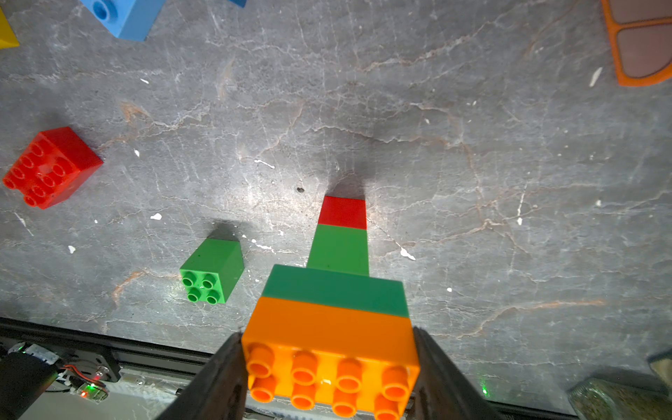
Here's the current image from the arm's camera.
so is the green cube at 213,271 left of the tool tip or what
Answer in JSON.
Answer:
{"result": true}
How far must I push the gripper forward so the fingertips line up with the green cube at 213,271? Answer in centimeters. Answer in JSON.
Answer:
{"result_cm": 8}
